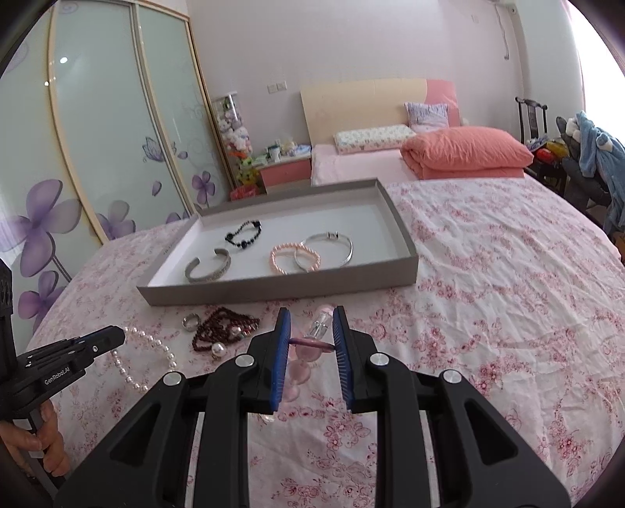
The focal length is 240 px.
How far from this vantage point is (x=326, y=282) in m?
0.212

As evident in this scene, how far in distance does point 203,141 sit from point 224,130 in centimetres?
21.6

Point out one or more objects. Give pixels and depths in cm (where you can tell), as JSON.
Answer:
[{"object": "pink pearl bracelet", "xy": [294, 258]}, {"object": "silver bangle", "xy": [328, 248]}, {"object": "pearl strand", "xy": [144, 360]}, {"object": "floral pink bedspread", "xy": [488, 274], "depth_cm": 19.8}, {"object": "purple-flowered wardrobe", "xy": [77, 156]}]

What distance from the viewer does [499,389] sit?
111 mm

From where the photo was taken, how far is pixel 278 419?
0.138 metres

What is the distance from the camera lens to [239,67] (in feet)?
5.448

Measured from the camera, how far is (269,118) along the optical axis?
1974 millimetres

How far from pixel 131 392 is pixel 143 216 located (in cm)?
130.7

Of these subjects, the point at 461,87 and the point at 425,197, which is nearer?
the point at 425,197

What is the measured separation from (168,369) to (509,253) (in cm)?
38.4

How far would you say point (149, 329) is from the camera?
0.751 feet

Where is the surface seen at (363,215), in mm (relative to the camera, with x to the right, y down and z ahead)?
(73, -55, 333)

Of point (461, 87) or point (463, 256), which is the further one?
point (461, 87)

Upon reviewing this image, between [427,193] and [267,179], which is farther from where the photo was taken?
[267,179]

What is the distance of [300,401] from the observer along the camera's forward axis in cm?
14.7

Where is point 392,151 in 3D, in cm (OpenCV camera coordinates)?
(58.8, -75.3, 158.9)

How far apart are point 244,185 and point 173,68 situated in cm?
131.3

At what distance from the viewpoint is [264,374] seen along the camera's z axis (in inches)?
2.85
